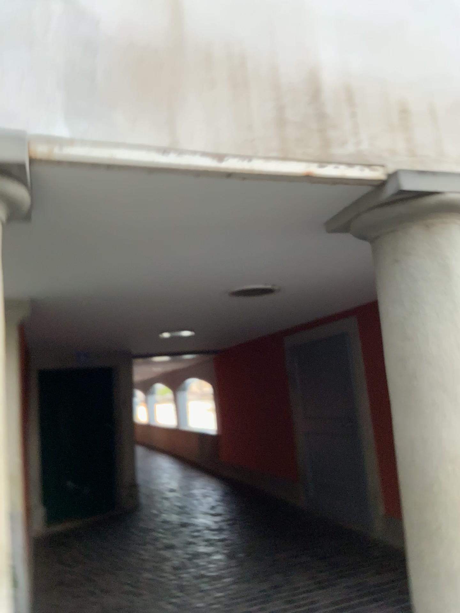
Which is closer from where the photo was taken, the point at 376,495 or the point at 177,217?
the point at 177,217

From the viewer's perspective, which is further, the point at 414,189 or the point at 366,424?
the point at 366,424

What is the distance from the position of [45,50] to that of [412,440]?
5.65 feet

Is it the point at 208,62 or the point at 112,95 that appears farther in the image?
the point at 208,62

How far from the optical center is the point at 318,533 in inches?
191

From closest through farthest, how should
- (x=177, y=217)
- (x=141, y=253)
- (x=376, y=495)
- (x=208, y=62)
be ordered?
(x=208, y=62), (x=177, y=217), (x=141, y=253), (x=376, y=495)

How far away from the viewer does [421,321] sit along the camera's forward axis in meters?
1.83

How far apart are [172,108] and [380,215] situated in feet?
2.81

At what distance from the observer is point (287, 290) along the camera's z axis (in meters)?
3.72

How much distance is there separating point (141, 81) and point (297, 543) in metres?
4.27

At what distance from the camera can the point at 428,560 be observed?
1.74 meters

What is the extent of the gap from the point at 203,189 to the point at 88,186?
382 mm

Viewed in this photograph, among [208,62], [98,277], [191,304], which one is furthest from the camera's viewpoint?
[191,304]

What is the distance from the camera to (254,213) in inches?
80.3

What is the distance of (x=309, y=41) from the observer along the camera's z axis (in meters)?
1.81

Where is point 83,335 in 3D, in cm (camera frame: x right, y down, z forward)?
(-139, 34, 496)

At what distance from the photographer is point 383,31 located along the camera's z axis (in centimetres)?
195

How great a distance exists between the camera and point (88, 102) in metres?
1.48

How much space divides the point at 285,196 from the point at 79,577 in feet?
12.2

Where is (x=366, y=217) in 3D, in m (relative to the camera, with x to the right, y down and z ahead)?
(0.52, -0.31, 1.94)

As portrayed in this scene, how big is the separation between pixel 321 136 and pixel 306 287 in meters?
1.99

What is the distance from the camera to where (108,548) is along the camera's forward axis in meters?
4.73

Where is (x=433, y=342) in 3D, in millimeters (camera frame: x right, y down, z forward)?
(707, 147, 1783)
